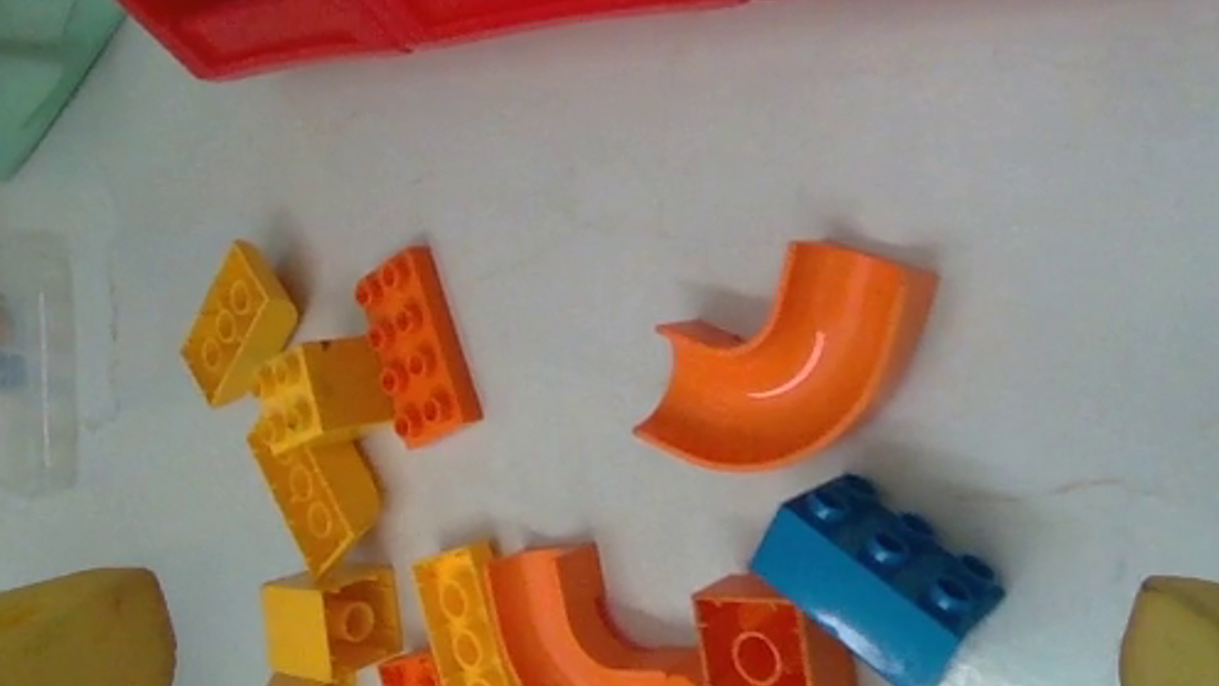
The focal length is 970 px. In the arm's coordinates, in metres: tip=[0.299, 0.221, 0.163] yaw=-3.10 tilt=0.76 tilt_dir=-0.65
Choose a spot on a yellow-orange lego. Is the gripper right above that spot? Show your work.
Yellow-orange lego: at (249, 318)
Spot straight below the gripper: (1045, 419)
Error right in the picture ≈ -0.290 m
Error up in the picture ≈ 0.012 m
Picture right, in the arm's axes = (cos(yaw), sin(yaw)) = (cos(-3.10), sin(-3.10)) = (-0.999, -0.042)
Picture up, in the arm's axes = (-sin(yaw), cos(yaw)) = (0.042, -0.999)
Move = error right × picture right + error up × picture up = -0.290 × (-0.999, -0.042) + 0.012 × (0.042, -0.999) = (0.290, 0.000) m
New position = tip + move = (0.299, 0.221) + (0.290, 0.000) = (0.589, 0.221) m
Distance to move = √(0.290² + 0.000²) = 0.290 m
Lined up (within 0.02 m)? 0.290 ≥ 0.02, so no
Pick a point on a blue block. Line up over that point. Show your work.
Blue block: at (866, 569)
Spot straight below the gripper: (1045, 419)
Error right in the picture ≈ -0.029 m
Error up in the picture ≈ -0.032 m
Picture right, in the arm's axes = (cos(yaw), sin(yaw)) = (cos(-3.10), sin(-3.10)) = (-0.999, -0.042)
Picture up, in the arm's axes = (-sin(yaw), cos(yaw)) = (0.042, -0.999)
Move = error right × picture right + error up × picture up = -0.029 × (-0.999, -0.042) + (-0.032) × (0.042, -0.999) = (0.028, 0.033) m
New position = tip + move = (0.299, 0.221) + (0.028, 0.033) = (0.327, 0.254) m
Distance to move = √(0.028² + 0.033²) = 0.043 m
Lined up before the move (within 0.02 m)? 0.043 ≥ 0.02, so no
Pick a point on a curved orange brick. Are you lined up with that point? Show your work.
Curved orange brick: at (755, 404)
Spot straight below the gripper: (1045, 419)
Error right in the picture ≈ -0.069 m
Error up in the picture ≈ -0.002 m
Picture right, in the arm's axes = (cos(yaw), sin(yaw)) = (cos(-3.10), sin(-3.10)) = (-0.999, -0.042)
Picture up, in the arm's axes = (-sin(yaw), cos(yaw)) = (0.042, -0.999)
Move = error right × picture right + error up × picture up = -0.069 × (-0.999, -0.042) + (-0.002) × (0.042, -0.999) = (0.069, 0.005) m
New position = tip + move = (0.299, 0.221) + (0.069, 0.005) = (0.368, 0.226) m
Distance to move = √(0.069² + 0.005²) = 0.069 m
Lined up (within 0.02 m)? 0.069 ≥ 0.02, so no
